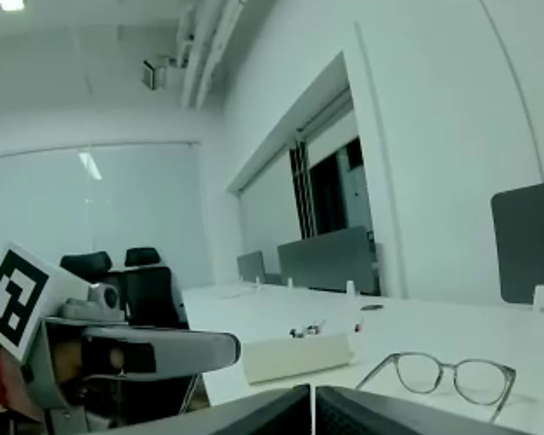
> Find the distance between the surface at [453, 288] and the camera. Answer in centimeters. No need to be exact. Leave out the unit.
65
> distance from camera to the surface at [151, 175] (centimeters)? No need to be exact. Leave out the unit.
285
> Does the surface at [189, 253] sit beyond the 600 centimeters mark from the camera? (yes/no)
No.
